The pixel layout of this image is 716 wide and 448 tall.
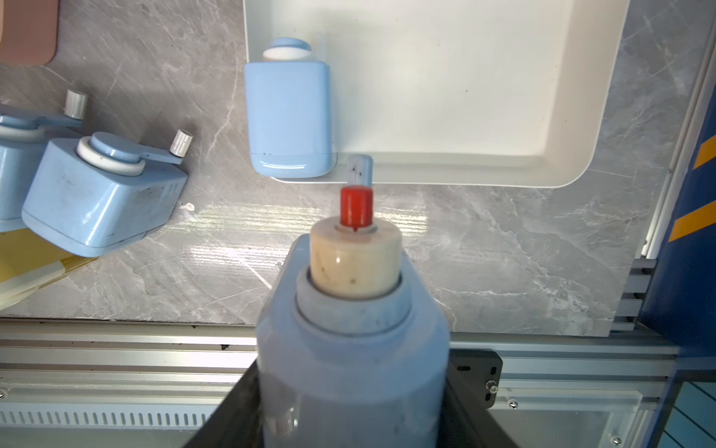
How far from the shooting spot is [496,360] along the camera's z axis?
289mm

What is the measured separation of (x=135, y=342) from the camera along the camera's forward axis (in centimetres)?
28.5

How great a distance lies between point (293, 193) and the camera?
0.806ft

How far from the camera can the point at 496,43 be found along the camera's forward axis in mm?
215

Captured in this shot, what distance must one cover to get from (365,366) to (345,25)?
238mm

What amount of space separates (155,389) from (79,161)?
0.271m

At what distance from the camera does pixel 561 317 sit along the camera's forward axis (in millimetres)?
284

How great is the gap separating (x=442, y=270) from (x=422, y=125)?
0.460 feet

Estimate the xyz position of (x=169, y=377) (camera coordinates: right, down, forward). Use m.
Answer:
(-0.214, 0.175, 0.296)

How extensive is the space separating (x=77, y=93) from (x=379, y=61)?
0.251 m

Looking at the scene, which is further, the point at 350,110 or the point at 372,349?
the point at 350,110

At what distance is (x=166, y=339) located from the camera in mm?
284

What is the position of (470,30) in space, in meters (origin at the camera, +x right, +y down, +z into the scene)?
(0.101, -0.149, 0.212)

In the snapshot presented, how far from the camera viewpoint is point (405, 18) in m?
0.209

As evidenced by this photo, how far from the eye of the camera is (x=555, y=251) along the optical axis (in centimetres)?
26.5

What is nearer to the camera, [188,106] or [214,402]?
[214,402]

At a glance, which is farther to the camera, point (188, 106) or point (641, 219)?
point (641, 219)
